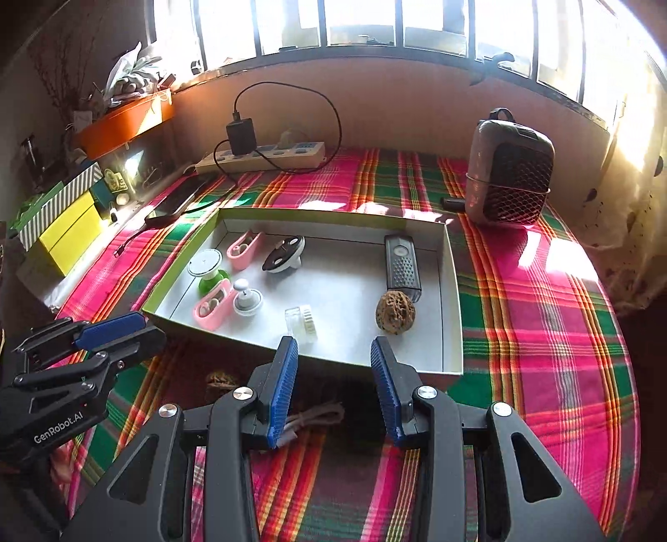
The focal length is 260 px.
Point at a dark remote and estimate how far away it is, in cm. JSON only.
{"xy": [399, 247], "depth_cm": 21.8}
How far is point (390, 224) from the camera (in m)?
0.235
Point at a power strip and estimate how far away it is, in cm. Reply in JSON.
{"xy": [302, 155], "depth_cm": 39.1}
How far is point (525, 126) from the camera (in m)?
0.331
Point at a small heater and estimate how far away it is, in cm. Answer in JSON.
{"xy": [510, 166], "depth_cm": 20.7}
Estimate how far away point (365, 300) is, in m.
0.211
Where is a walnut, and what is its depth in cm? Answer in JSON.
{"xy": [394, 313], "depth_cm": 16.9}
